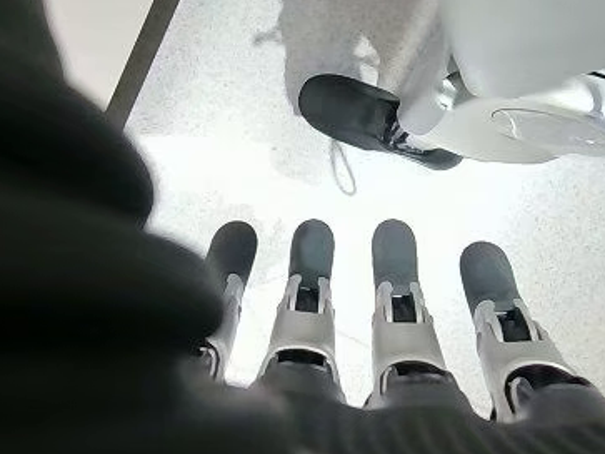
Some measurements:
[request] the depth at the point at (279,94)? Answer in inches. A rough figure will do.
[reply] I'd estimate 21 inches.
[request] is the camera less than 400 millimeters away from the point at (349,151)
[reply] No
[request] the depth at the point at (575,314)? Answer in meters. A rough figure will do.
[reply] It's roughly 0.52 meters from the lens.
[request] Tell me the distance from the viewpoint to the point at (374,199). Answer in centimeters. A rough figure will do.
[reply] About 54 centimeters.
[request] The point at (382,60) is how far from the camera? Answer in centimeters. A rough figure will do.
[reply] 52 centimeters, roughly.
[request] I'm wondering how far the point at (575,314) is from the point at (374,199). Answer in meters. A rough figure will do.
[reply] I'd say 0.24 meters.
